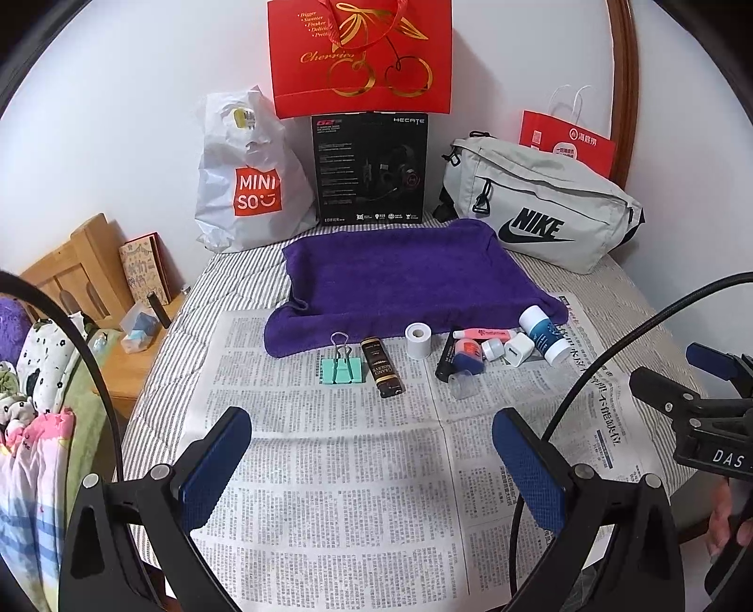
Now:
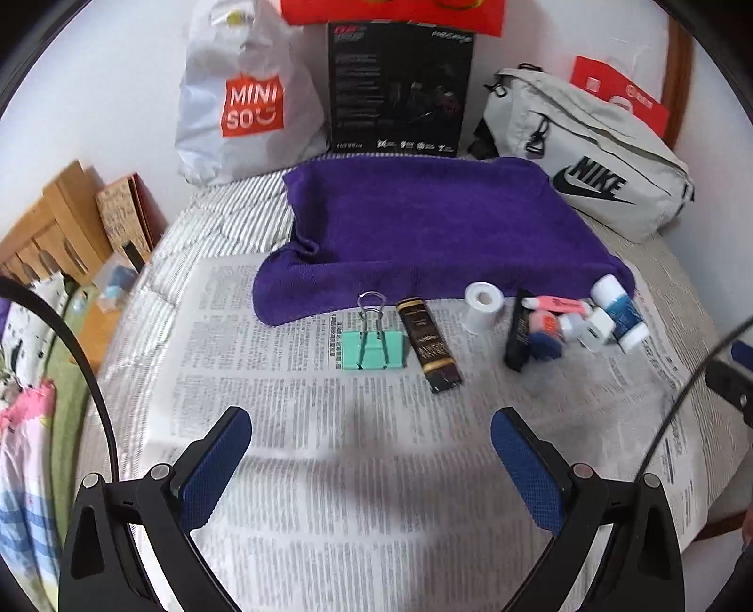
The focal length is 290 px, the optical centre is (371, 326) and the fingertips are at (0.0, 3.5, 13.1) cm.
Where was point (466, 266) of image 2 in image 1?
[416, 314]
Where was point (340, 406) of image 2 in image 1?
[320, 406]
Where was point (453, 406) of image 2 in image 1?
[396, 406]
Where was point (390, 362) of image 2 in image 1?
[354, 378]
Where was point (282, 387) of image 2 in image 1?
[283, 395]
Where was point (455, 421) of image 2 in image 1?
[396, 414]
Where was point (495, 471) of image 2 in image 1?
[422, 444]
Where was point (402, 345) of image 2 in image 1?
[361, 367]
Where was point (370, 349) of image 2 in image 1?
[340, 370]
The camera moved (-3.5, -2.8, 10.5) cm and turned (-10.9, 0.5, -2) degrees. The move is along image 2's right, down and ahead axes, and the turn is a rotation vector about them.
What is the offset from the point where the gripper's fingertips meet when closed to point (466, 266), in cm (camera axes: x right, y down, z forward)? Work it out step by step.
In image 1: (416, 314)
Lens distortion: too large to triangulate
Depth by eye ≈ 21.2 cm
Right of the camera ≈ 7.3 cm
Down from the camera ≈ -4.7 cm
Offset = (right, down, depth) − fingertips = (7.3, -4.7, 21.2) − (0.0, 3.5, 13.1) = (7.3, -8.2, 8.1) cm
Between the fingers? no
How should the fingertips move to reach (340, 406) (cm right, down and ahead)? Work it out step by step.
In image 1: (320, 406)
Lens distortion: small
Without the rotation = (320, 406) rotated by (10.9, -0.5, 2) degrees = (317, 347)
Parallax in y = 347 − 406 = -59 px
Pixels from centre = 347 − 326 = 21 px
Depth = (focal length × move down − pixels from centre × move ahead) / parallax = (290 × (-2.8) − 21 × 10.5) / (-59) = (-812 − 220.5) / (-59) = -1032.5 / (-59) = 17.5 cm
Right of the camera ≈ -1.9 cm
Down from the camera ≈ 5.0 cm
Offset = (right, down, depth) − fingertips = (-1.9, 5.0, 17.5) − (0.0, 3.5, 13.1) = (-1.9, 1.5, 4.4) cm
Between the fingers? no
